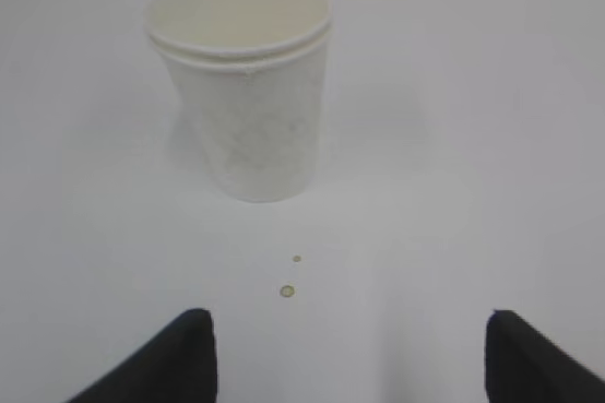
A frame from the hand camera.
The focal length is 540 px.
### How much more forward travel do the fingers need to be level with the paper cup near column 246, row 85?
0.110 meters from the fingertips.

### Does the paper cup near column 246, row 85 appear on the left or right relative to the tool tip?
Should be left.

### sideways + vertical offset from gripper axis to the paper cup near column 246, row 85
Shift 0.040 meters to the left and 0.043 meters up.

